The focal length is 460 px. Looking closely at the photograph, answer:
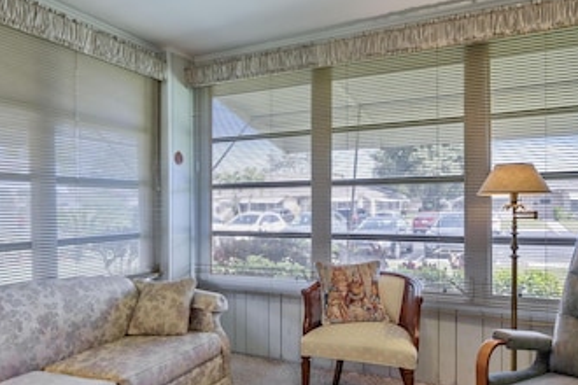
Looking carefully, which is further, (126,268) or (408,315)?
(126,268)

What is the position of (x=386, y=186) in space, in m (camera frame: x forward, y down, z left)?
(3.35, -0.04, -0.72)

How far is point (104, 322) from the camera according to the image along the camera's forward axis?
2.70 metres

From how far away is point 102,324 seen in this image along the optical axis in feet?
8.80

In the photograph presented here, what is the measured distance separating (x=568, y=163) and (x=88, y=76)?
10.6 ft

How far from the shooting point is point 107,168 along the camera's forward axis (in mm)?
3373

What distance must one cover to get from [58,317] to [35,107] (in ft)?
4.35

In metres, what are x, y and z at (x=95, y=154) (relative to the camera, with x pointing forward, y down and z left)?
(3.28, -0.26, 1.38)

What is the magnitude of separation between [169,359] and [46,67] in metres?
2.01

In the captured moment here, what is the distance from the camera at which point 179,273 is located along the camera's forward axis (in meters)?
3.82

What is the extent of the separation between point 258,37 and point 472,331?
2669mm

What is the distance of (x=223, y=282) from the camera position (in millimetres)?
3843

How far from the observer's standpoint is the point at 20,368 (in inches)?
87.4

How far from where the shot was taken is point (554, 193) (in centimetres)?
283

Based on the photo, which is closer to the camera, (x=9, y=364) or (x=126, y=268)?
(x=9, y=364)

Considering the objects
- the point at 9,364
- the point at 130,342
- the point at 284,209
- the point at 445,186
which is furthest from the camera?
the point at 284,209

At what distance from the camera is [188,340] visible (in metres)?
2.62

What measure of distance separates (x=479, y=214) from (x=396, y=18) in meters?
1.47

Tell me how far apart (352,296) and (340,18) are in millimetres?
1950

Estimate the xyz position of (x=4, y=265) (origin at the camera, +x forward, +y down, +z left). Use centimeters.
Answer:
(266, 43, 166)

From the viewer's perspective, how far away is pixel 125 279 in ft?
9.89

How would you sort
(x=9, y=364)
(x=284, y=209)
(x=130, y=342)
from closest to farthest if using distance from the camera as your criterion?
(x=9, y=364)
(x=130, y=342)
(x=284, y=209)

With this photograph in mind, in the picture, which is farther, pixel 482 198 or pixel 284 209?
pixel 284 209
